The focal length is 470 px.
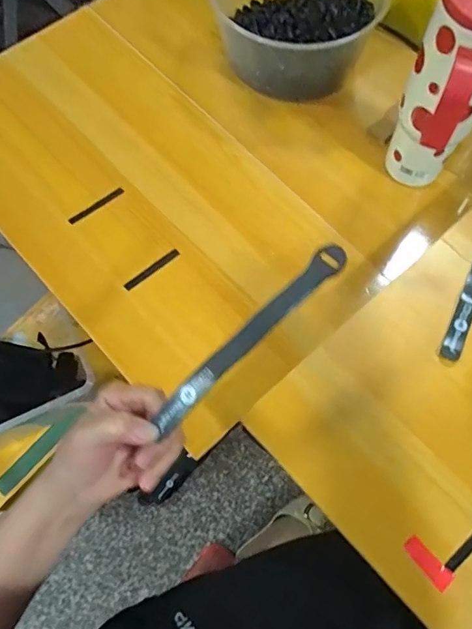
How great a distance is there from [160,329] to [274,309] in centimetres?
26.2

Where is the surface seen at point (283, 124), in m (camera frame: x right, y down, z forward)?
(0.066, -0.252, 0.651)

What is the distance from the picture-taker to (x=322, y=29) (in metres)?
0.638

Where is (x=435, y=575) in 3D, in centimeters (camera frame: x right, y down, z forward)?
(17.5, 22.9, 38.3)

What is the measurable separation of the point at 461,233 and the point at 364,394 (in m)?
0.222

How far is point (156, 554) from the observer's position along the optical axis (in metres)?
0.897

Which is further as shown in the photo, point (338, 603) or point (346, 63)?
point (346, 63)

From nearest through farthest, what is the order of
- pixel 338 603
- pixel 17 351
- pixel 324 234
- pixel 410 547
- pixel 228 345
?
1. pixel 228 345
2. pixel 410 547
3. pixel 338 603
4. pixel 324 234
5. pixel 17 351

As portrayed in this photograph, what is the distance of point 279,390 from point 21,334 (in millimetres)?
612

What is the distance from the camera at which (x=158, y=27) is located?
0.731m

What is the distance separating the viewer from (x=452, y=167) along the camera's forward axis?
62.2cm

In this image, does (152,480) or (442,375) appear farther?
(442,375)

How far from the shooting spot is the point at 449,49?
0.433 m

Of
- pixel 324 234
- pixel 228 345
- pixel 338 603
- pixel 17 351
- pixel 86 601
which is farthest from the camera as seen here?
pixel 86 601

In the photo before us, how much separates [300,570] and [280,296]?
308 millimetres

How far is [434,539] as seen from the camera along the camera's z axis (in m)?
0.392

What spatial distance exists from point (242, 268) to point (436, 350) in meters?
0.251

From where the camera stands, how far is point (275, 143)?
64.3 centimetres

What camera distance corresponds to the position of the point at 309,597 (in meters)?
0.458

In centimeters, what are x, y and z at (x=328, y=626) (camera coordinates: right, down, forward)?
(9.4, 31.4, 44.1)

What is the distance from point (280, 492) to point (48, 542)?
63.5cm

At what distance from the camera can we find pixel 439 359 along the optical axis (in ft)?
1.497

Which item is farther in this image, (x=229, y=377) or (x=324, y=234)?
(x=324, y=234)
